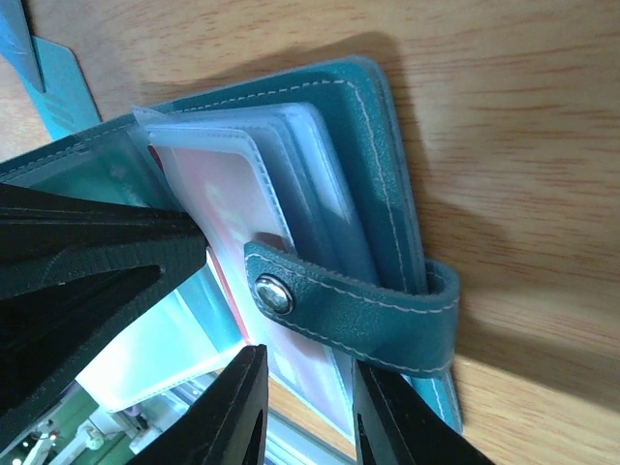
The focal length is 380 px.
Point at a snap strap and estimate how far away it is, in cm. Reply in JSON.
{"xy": [399, 331], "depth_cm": 6.8}
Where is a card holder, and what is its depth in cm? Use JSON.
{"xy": [347, 89], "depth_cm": 6.0}
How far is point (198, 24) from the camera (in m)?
0.077
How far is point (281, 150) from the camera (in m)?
0.065
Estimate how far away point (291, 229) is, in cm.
7.2
